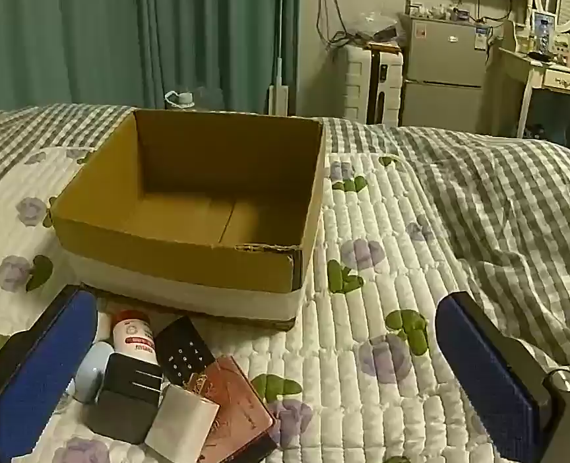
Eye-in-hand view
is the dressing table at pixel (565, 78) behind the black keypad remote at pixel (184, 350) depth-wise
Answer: yes
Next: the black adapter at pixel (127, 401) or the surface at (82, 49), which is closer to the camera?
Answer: black adapter at pixel (127, 401)
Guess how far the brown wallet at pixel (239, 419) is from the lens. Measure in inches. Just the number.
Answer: 10.5
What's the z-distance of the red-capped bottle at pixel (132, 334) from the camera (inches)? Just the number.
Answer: 12.8
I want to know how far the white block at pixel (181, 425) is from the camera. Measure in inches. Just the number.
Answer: 10.1
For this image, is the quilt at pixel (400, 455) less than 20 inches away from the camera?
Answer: yes
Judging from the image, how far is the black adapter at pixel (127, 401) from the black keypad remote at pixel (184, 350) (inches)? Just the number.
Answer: 3.5
